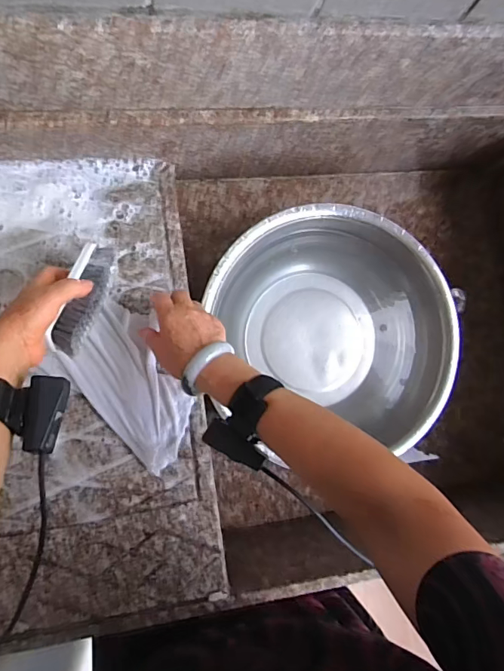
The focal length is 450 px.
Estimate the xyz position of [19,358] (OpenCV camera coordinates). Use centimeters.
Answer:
(-21.9, 2.2, 42.6)

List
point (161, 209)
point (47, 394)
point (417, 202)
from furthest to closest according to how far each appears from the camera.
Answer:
point (417, 202)
point (161, 209)
point (47, 394)

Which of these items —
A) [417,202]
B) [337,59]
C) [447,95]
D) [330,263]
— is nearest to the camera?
[337,59]

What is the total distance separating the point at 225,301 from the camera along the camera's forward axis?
65.5 cm

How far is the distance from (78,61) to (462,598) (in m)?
0.53

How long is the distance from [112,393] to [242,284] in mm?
243

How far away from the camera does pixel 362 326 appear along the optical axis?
0.71 metres

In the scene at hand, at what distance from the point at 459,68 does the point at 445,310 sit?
308 mm

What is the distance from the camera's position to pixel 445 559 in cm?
31.0

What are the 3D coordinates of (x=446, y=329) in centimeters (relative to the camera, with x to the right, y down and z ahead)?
(28.2, -0.8, 65.7)

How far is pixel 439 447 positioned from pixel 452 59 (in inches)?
22.35

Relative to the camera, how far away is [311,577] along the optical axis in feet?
1.74

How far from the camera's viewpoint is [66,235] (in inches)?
23.49

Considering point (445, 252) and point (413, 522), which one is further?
point (445, 252)

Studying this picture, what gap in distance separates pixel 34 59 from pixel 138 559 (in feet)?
1.70

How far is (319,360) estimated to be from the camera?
0.72m

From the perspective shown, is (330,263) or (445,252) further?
(445,252)

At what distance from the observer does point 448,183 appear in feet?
2.54

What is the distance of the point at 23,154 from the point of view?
580 mm

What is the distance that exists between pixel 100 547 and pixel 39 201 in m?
0.44

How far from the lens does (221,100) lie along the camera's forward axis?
505 mm

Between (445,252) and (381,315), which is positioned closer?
(381,315)

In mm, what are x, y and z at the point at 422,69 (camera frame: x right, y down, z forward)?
(184, -286, 486)
